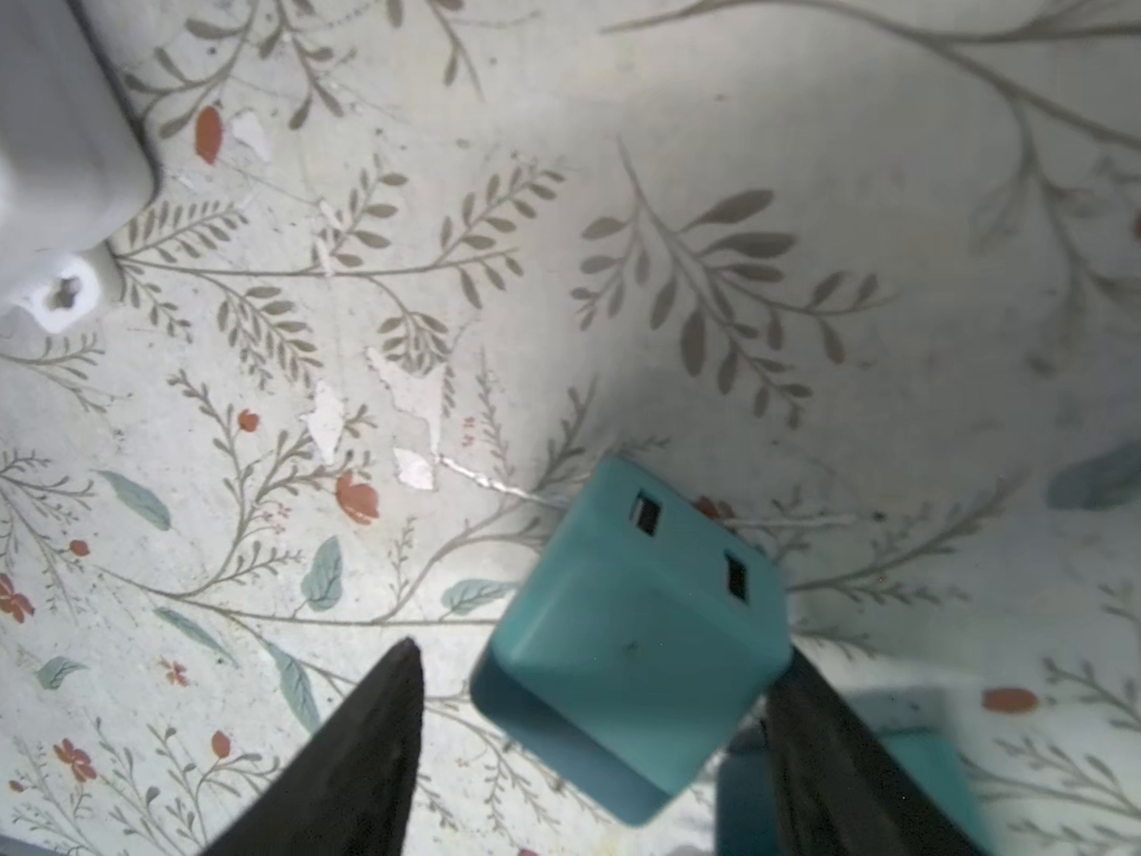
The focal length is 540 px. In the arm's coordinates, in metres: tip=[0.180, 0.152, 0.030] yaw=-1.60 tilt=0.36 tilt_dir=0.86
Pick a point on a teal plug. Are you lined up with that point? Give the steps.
Teal plug: at (635, 627)
Spot straight below the gripper: (588, 671)
Gap right in the image: about 0.010 m
Gap up in the image: about 0.015 m
Image right, in the arm's axes = (cos(yaw), sin(yaw)) = (cos(-1.60), sin(-1.60)) = (-0.029, -1.000)
Image up, in the arm's axes = (-sin(yaw), cos(yaw)) = (1.000, -0.029)
Move = gap right * image right + gap up * image up = 0.010 * (-0.029, -1.000) + 0.015 * (1.000, -0.029) = (0.015, -0.010) m
New position = tip + move = (0.180, 0.152) + (0.015, -0.010) = (0.195, 0.142) m
Distance to move = sqrt(0.015^2 + (-0.010)^2) = 0.018 m
Lined up (within 0.02 m)? 0.018 < 0.02, so yes
